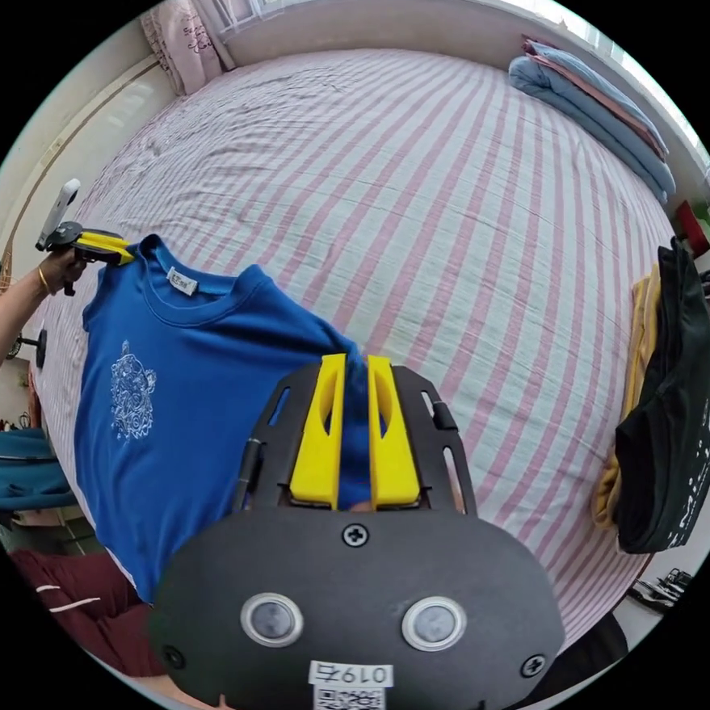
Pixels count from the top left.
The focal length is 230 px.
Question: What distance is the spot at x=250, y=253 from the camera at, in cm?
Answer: 25.5 cm.

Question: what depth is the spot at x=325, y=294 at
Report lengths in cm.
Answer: 23.3 cm.

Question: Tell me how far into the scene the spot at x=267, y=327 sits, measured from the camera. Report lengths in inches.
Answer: 9.0 in.

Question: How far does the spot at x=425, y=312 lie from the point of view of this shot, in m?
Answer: 0.216 m.

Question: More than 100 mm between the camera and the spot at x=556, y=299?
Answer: Yep.

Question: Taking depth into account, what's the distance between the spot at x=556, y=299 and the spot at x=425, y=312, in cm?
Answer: 16.8 cm.

